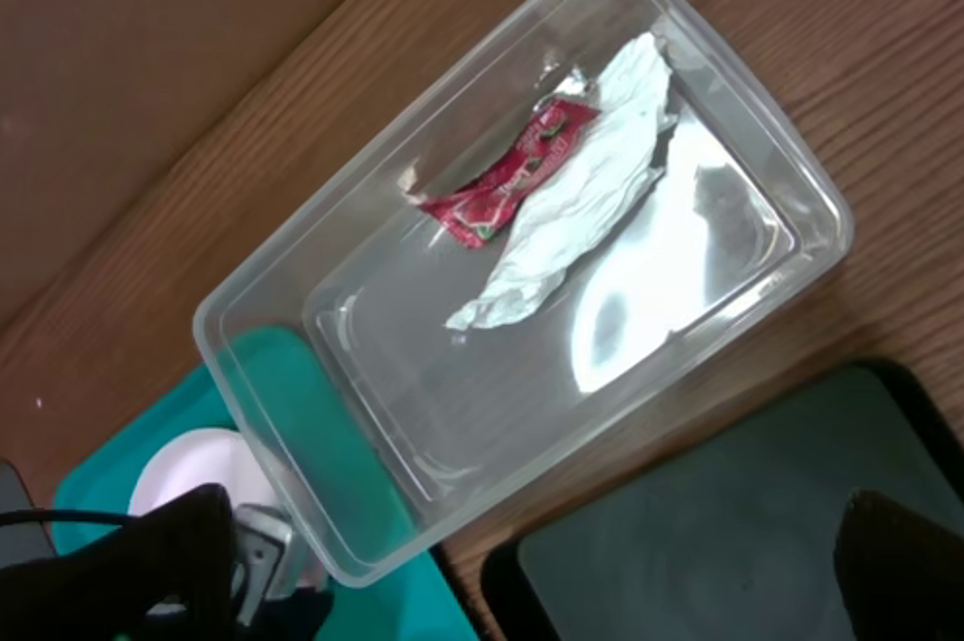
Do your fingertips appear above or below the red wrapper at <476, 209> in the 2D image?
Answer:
Below
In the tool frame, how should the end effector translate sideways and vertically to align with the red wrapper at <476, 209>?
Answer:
Left: 4 cm, down: 4 cm
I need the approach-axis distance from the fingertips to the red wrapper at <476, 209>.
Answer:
30 cm
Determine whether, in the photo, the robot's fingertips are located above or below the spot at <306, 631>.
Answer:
Above
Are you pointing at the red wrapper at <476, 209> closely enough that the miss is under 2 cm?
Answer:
No
